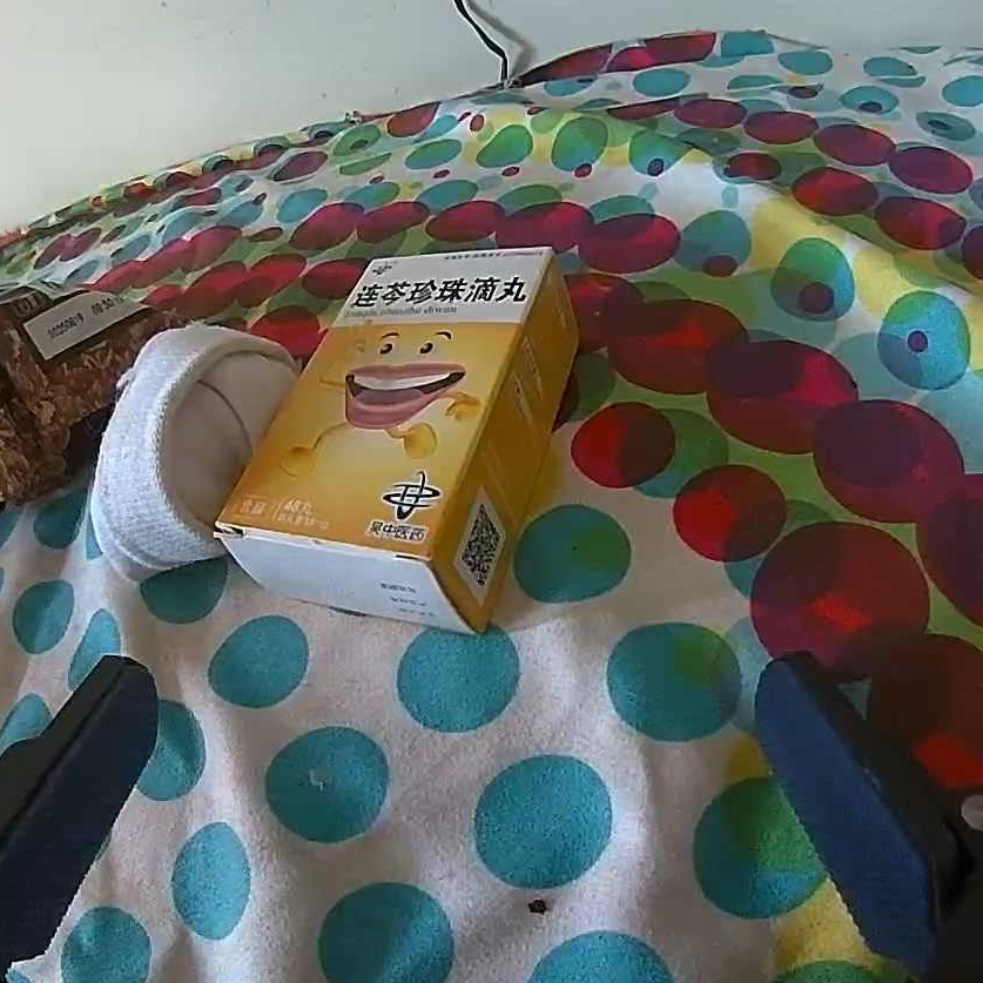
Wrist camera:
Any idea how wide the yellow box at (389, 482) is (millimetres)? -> 56
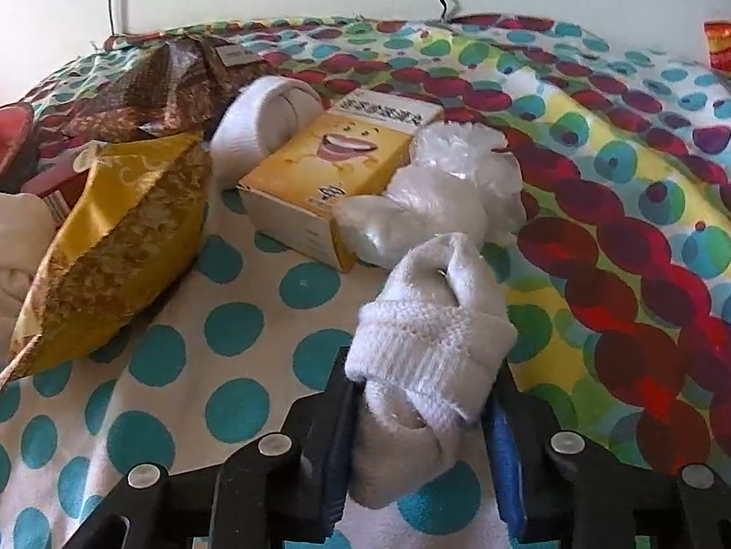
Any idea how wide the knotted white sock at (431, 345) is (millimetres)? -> 33
